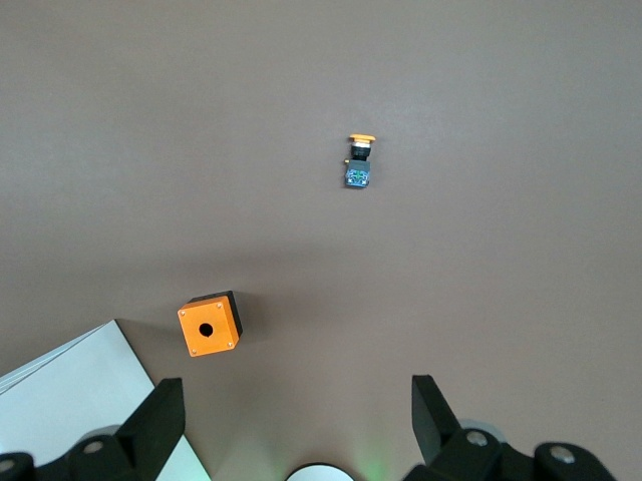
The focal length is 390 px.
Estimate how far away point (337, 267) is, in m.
0.637
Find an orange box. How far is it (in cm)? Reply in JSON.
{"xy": [211, 323], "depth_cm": 59.2}
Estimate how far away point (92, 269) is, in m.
0.647
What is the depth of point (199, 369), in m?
0.673
